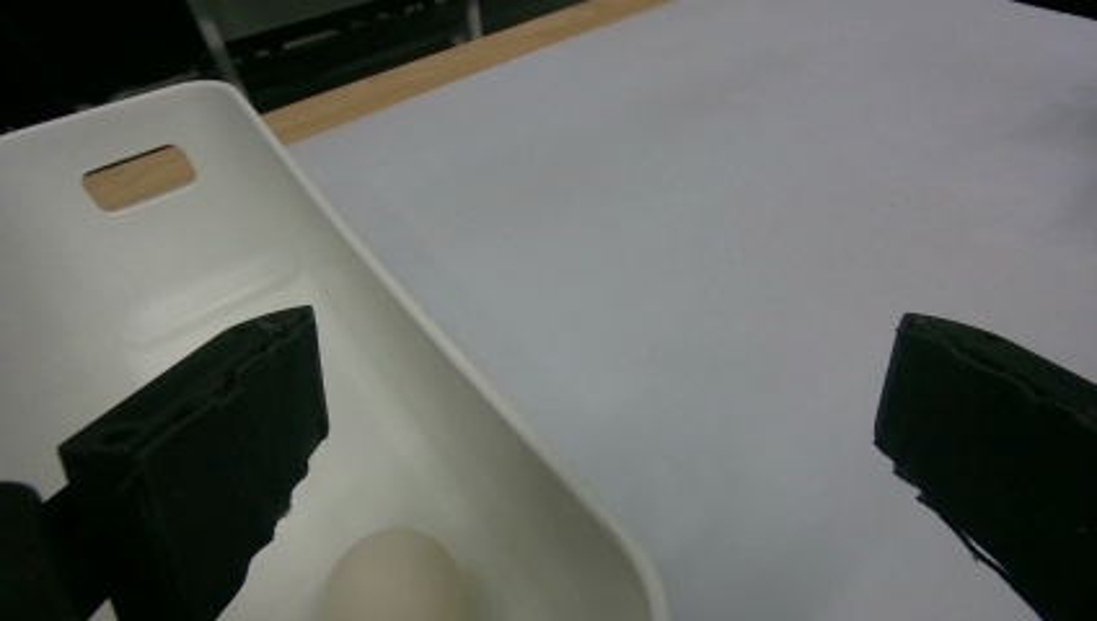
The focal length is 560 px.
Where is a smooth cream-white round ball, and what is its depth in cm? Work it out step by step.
Location: (394, 583)
Edge pixels: (332, 574), (459, 574)
Apparent size = 459 - 332 = 127 px
True size: about 4.2 cm
Depth = focal length * true size / apparent size = 560 * 4.2 / 127 = 18.5 cm
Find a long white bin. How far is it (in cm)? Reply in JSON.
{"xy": [130, 280], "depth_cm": 26.0}
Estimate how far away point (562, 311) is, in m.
0.269
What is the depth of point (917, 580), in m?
0.184
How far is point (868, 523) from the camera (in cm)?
19.7
